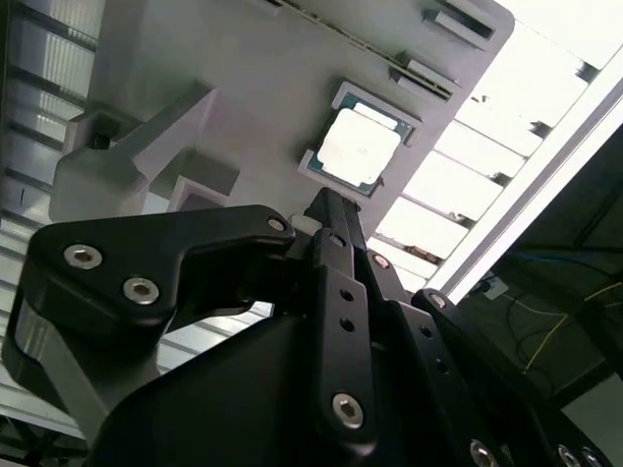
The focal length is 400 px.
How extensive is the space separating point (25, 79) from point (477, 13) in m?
0.28

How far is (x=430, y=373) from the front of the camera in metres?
0.08

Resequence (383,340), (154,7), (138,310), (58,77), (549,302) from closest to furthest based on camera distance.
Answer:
(138,310) → (383,340) → (154,7) → (58,77) → (549,302)

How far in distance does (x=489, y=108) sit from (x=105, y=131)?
0.25 m

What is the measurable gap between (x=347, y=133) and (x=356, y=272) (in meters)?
0.15

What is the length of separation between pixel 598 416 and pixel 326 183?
1901 mm

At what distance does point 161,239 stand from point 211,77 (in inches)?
7.71

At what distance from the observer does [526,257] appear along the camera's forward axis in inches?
48.70

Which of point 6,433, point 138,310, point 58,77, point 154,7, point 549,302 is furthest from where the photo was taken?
point 6,433

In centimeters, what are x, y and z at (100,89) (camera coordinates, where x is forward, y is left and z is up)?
(25.8, 13.8, 9.4)

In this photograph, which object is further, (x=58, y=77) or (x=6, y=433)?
(x=6, y=433)

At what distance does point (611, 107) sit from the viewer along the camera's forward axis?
259mm

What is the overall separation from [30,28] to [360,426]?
0.30 meters

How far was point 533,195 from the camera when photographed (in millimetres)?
294

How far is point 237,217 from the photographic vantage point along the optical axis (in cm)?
10.7

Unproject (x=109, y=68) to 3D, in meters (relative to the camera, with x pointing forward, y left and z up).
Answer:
(0.251, 0.128, 0.105)

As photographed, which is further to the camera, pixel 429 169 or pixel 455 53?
pixel 429 169

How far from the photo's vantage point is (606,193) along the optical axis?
1.14 meters

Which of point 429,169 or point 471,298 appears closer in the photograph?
point 429,169

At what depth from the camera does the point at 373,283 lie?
0.11 m

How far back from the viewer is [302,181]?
28.6 cm

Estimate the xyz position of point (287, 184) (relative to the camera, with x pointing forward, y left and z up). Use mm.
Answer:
(288, 17, 35)

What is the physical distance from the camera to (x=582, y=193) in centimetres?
114.7
